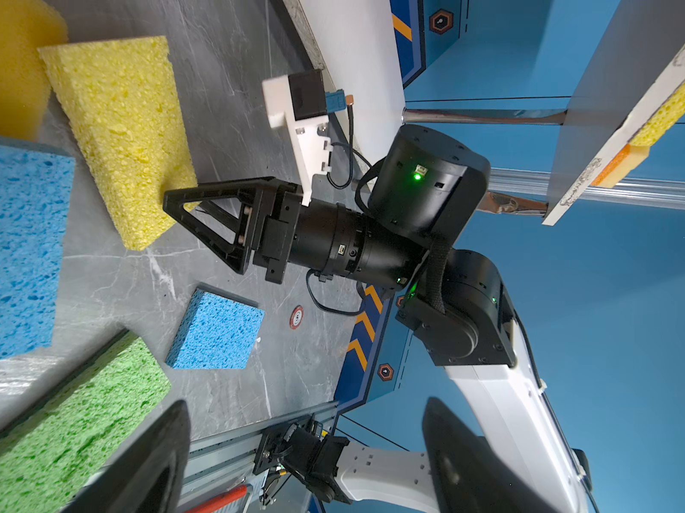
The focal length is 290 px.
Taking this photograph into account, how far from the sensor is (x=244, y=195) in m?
0.20

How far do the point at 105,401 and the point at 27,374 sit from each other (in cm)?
5.4

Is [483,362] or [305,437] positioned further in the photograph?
[305,437]

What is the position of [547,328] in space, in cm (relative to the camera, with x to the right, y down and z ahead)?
(50.3, 16.8, 79.4)

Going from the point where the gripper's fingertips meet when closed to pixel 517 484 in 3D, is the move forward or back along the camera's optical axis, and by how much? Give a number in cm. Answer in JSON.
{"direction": "back", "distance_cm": 2.7}

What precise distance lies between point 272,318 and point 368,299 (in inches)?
21.02

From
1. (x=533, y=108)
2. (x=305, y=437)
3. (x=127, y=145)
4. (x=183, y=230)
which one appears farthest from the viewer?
(x=533, y=108)

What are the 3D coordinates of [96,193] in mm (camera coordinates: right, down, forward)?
(-177, -42, 186)

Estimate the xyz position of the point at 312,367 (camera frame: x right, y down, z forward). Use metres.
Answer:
(-0.070, 0.224, 0.619)

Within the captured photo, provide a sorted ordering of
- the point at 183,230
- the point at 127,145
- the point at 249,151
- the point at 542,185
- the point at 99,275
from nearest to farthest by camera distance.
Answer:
the point at 127,145
the point at 99,275
the point at 183,230
the point at 249,151
the point at 542,185

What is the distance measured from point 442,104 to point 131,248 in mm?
770

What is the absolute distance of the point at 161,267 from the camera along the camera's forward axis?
24.4 centimetres

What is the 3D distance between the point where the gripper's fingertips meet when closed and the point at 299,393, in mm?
544

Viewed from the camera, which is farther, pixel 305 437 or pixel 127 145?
pixel 305 437

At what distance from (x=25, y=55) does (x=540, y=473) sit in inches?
17.78

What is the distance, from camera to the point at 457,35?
58.9 cm

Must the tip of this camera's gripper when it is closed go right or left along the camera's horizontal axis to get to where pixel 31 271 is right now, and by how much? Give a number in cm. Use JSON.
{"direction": "left", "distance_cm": 15.7}

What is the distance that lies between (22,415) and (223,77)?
298 mm

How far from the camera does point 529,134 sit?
76.8cm

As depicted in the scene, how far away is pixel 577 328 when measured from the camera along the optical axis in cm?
77.6

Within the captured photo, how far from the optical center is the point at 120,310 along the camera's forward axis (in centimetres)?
21.8

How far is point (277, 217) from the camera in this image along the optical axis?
19.8 centimetres

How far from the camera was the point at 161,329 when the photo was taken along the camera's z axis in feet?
0.85

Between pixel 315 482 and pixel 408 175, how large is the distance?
1.672 ft

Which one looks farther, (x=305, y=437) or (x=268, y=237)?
(x=305, y=437)

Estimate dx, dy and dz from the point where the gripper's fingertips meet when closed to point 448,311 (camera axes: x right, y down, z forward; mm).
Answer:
(86, -13, 123)

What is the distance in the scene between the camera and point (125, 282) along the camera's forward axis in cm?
21.7
